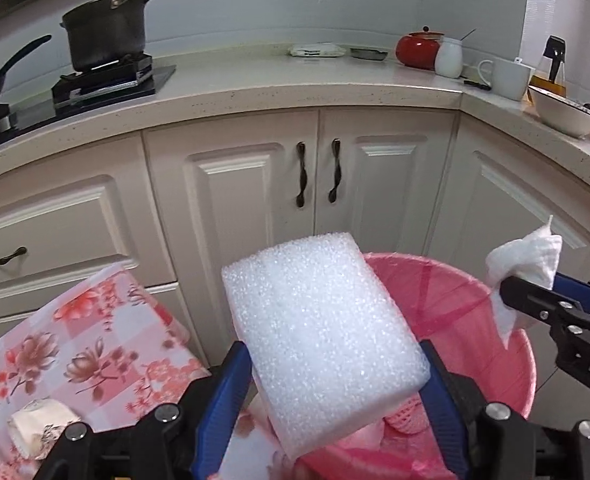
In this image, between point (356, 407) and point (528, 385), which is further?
point (528, 385)

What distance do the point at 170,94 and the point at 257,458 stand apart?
49.0cm

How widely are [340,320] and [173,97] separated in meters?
0.454

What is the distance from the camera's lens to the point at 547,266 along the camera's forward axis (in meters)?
0.151

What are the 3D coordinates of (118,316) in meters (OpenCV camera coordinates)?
(-0.223, 0.090, 0.365)

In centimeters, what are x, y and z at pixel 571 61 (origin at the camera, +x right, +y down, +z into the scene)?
(80.6, -57.6, 63.0)

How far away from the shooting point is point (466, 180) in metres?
0.611

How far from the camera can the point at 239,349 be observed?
0.100 meters

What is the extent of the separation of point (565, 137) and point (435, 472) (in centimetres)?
48.4

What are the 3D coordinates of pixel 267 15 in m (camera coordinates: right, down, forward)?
(-0.106, -0.708, 0.872)

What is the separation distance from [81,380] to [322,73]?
0.613m

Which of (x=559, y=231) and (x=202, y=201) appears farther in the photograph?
(x=202, y=201)

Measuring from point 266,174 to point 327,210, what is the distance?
151mm

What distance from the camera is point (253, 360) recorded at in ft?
0.324

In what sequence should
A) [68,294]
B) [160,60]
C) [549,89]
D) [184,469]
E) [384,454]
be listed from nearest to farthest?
[184,469]
[384,454]
[68,294]
[549,89]
[160,60]

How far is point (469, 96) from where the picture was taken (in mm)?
519

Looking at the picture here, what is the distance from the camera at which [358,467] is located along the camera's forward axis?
0.554 ft

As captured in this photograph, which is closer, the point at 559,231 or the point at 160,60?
the point at 559,231

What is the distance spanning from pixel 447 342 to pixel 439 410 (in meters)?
0.315

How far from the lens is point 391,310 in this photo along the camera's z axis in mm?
110

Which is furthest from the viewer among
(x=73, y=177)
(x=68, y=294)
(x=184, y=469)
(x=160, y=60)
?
(x=160, y=60)

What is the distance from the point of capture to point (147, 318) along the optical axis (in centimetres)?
36.3

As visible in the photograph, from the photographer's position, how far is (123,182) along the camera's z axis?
0.508 meters
